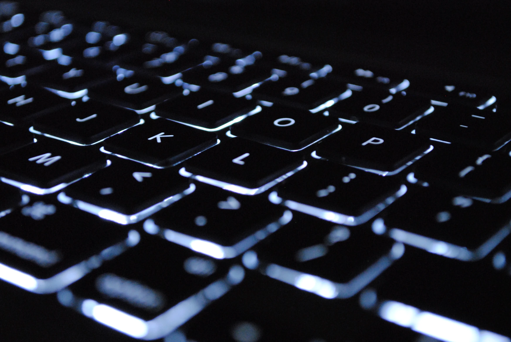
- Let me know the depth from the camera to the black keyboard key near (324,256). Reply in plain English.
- About 0.104 meters.
